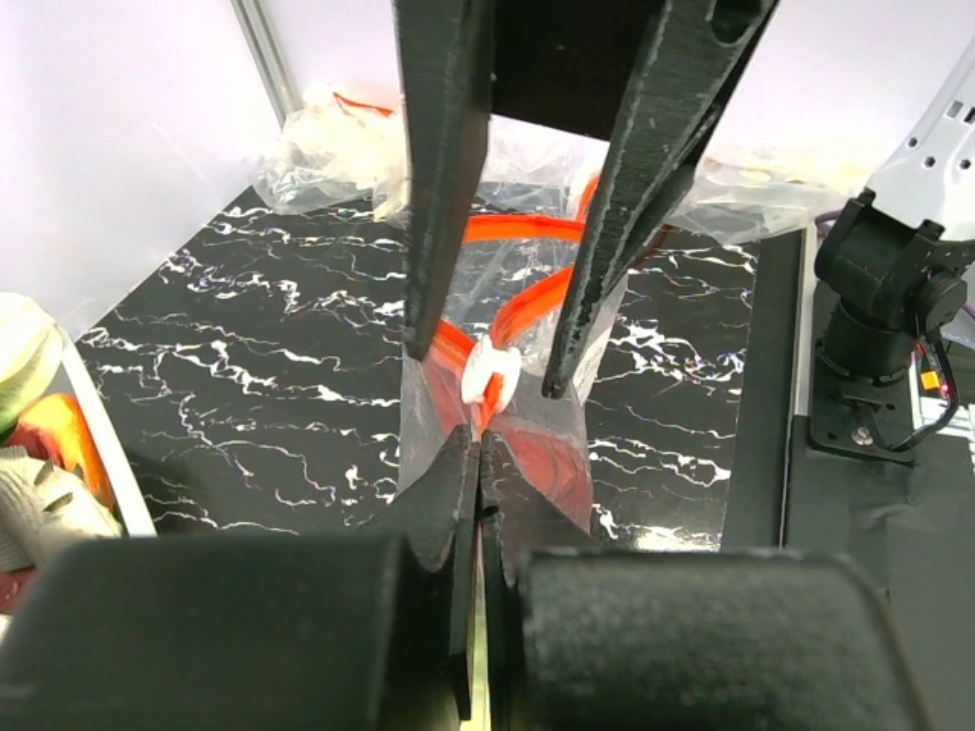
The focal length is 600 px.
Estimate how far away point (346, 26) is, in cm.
76.8
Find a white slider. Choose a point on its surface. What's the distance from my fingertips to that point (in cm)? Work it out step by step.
Where the fingertips would meet: pixel (482, 448), depth ≈ 14.9 cm
White slider: pixel (485, 361), depth ≈ 14.5 cm
Ahead = object depth − fingertip depth = 14.5 − 14.9 = -0.4 cm
Right of the fingertips ≈ 0.1 cm
Down from the fingertips ≈ -2.2 cm
Total distance = √(ahead² + right² + down²) = √((-0.4)² + 0.1² + (-2.2)²) = 2.2 cm
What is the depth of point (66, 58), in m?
0.607
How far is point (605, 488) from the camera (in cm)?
45.3
